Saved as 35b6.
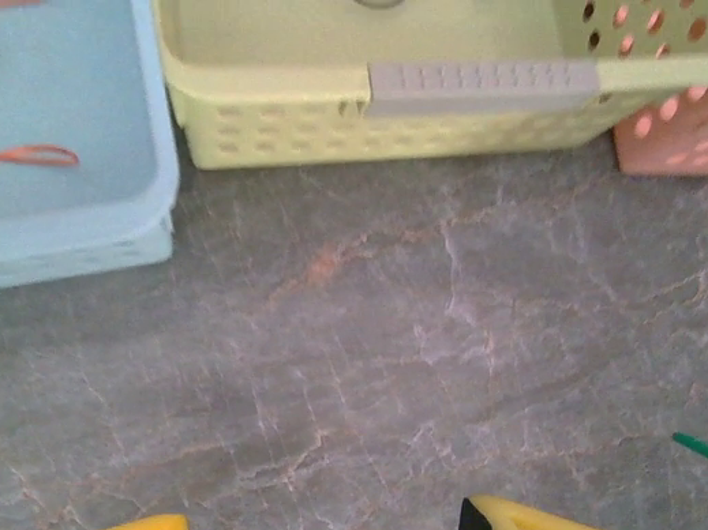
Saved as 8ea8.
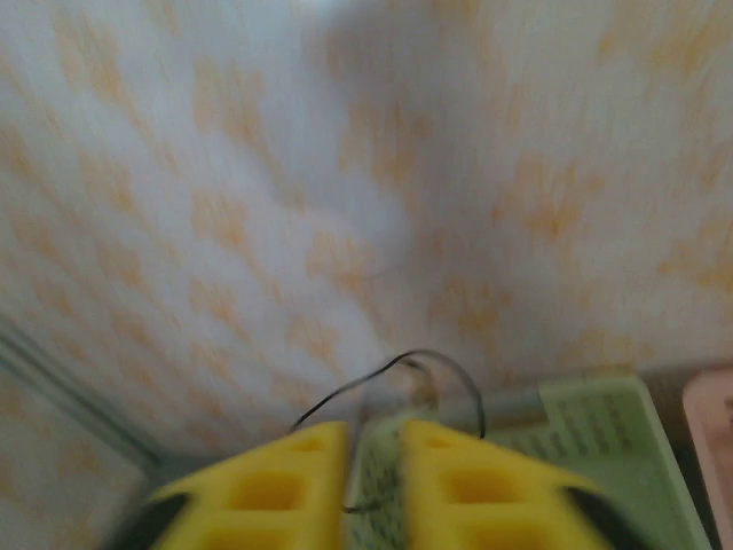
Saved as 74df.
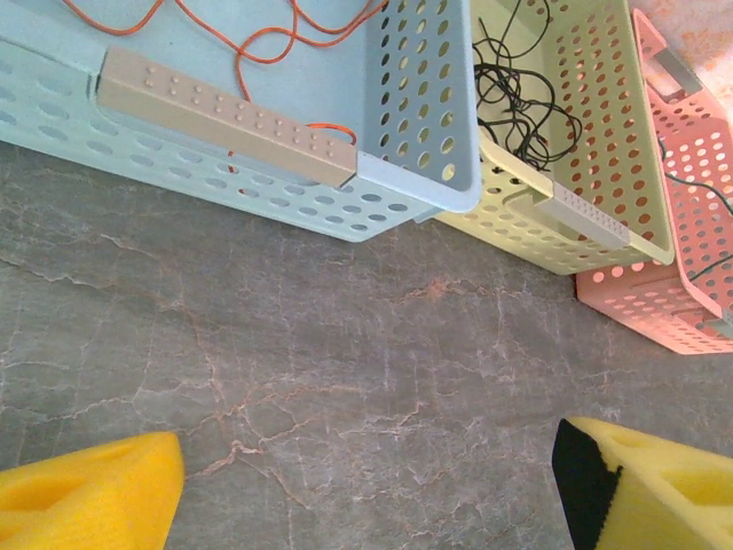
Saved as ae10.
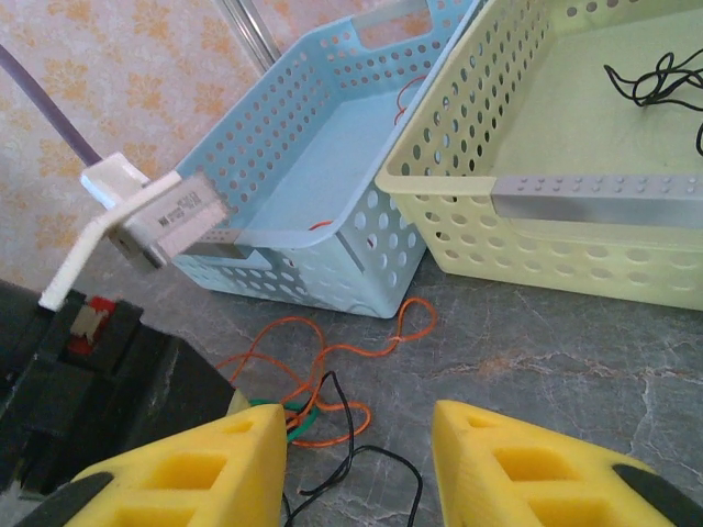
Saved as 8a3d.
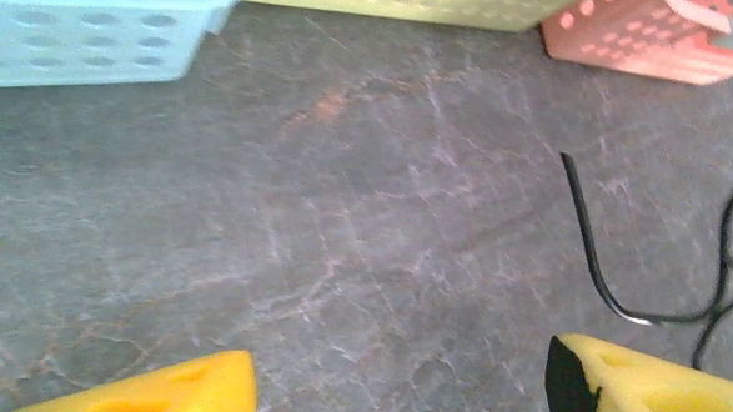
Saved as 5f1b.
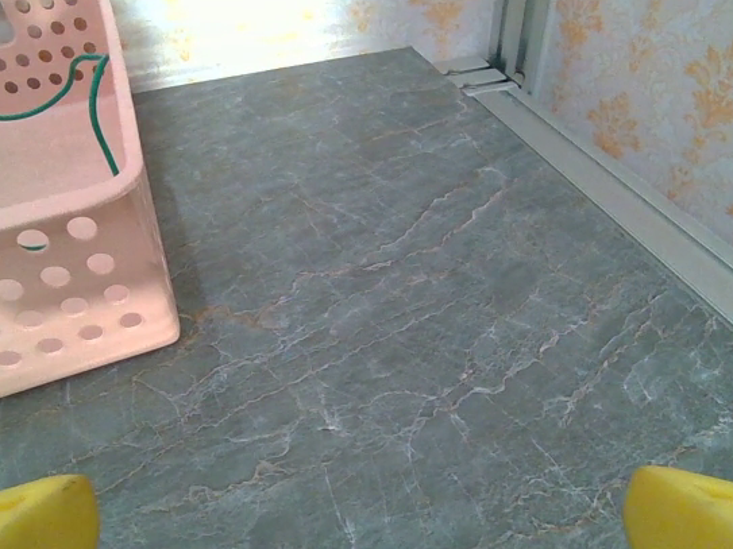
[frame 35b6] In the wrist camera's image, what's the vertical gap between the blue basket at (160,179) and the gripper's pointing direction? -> Aligning the fingers with the blue basket at (160,179), as seen in the wrist camera, takes a vertical move of 4.5 centimeters up.
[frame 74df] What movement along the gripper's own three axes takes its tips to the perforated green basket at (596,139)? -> The three-part move needed to put the fingertips on the perforated green basket at (596,139) is 19.7 centimeters right, 1.0 centimeters up and 33.2 centimeters forward.
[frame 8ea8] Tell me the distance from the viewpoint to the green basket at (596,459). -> The estimated depth of the green basket at (596,459) from the camera is 32.6 centimeters.
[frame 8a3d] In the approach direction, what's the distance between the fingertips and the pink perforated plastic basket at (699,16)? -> The fingertips would draw even with the pink perforated plastic basket at (699,16) after a forward move of 20.1 centimeters.
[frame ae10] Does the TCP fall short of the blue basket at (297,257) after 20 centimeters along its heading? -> no
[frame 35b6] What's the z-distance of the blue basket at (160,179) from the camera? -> The blue basket at (160,179) sits 14.4 centimeters from the camera.
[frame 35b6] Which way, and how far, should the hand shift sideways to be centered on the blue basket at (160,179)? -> Measured left/right from the fingertips, the blue basket at (160,179) sits 4.5 centimeters left.
